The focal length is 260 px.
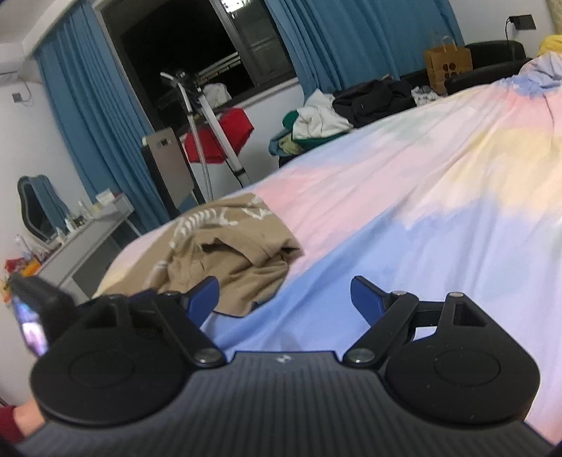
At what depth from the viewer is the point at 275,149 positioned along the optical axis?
1.480m

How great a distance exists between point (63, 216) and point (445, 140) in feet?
6.961

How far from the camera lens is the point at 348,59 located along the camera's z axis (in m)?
1.397

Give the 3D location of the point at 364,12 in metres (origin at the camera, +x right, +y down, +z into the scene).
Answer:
(0.518, -1.329, 1.238)

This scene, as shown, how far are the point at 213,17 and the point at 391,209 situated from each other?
6.434ft

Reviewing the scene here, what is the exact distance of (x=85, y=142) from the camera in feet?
5.109

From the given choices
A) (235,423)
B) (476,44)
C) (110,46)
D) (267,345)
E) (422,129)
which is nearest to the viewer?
(235,423)

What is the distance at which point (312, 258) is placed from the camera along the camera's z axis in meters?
0.322

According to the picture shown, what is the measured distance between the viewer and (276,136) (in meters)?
1.479

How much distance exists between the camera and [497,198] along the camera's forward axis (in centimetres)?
24.1

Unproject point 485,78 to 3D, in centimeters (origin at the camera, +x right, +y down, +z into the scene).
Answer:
(87.9, -61.1, 76.0)

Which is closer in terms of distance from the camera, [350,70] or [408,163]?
[408,163]

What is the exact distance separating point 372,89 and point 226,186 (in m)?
1.100

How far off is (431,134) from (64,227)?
2.037 meters

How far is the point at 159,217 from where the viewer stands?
1.843 metres

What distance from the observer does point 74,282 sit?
99.1cm

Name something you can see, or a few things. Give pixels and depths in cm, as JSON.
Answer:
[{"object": "bed cover", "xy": [404, 197], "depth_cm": 32.7}]

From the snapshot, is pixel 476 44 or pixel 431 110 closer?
pixel 431 110
